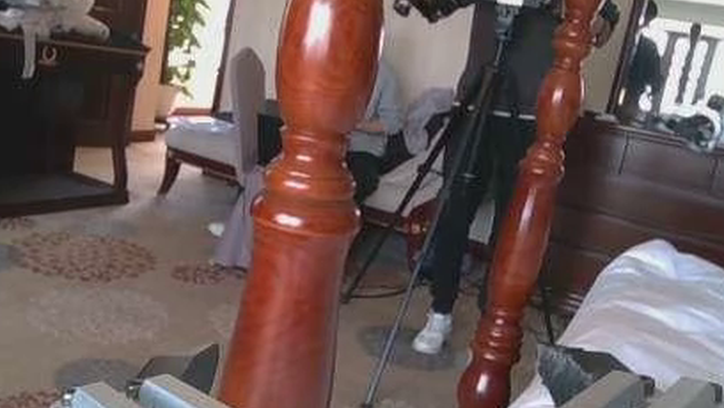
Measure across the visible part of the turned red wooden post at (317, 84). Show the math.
Real size: about 7.0 cm
Endpoints: (278, 78), (369, 93)
Size in the image = sqrt((369 - 278)^2 + (93 - 78)^2) = 92 px
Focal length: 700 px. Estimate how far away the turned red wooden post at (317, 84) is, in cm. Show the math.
Depth = focal length * real size / size in the image = 700 * 7.0 / 92 = 53.3 cm
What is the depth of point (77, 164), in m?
4.26
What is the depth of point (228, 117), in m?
3.97
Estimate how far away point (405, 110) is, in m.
3.84
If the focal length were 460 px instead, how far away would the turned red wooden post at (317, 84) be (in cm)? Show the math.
Depth = focal length * real size / size in the image = 460 * 7.0 / 92 = 35.0 cm
